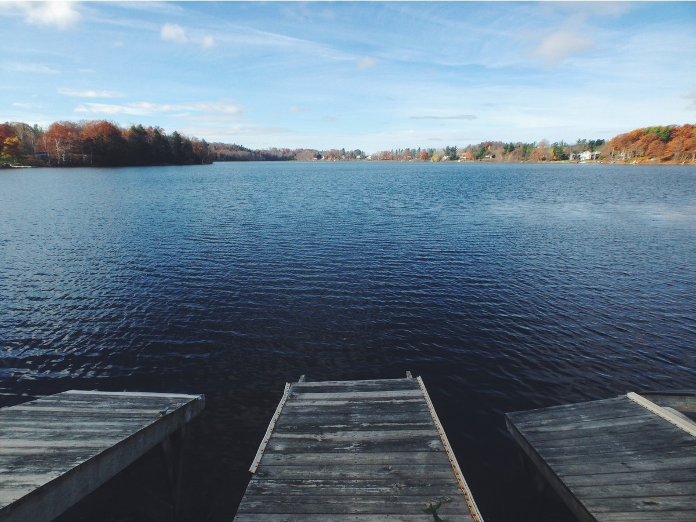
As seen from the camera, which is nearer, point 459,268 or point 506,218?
point 459,268

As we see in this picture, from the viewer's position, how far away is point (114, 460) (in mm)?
8312

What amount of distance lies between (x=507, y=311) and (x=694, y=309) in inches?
470

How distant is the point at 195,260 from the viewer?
30.0m

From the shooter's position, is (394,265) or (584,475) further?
(394,265)

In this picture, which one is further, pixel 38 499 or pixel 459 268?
pixel 459 268

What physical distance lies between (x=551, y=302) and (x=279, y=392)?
18.6 meters

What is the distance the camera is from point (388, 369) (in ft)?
51.8

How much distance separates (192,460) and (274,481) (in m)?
5.68

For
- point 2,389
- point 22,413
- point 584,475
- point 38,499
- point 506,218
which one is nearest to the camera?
point 38,499

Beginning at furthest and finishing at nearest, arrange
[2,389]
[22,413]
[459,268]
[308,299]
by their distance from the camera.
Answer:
[459,268], [308,299], [2,389], [22,413]

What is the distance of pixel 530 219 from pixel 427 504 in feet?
166

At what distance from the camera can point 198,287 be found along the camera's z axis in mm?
24500

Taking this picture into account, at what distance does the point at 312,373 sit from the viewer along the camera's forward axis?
1548 centimetres

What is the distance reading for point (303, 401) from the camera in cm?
1073

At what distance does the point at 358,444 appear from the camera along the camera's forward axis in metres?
8.68

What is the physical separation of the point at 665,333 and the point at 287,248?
2873 centimetres

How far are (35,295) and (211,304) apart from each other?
40.3 feet

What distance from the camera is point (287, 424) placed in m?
9.57

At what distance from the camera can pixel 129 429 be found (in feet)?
29.6

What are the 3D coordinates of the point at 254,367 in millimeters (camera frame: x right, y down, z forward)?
(-4511, 5140, 15953)

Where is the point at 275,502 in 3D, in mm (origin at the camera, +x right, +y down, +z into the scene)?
(-1534, 5137, 7035)

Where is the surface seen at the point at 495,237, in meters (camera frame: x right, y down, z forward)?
(17.13, -2.70, 38.59)
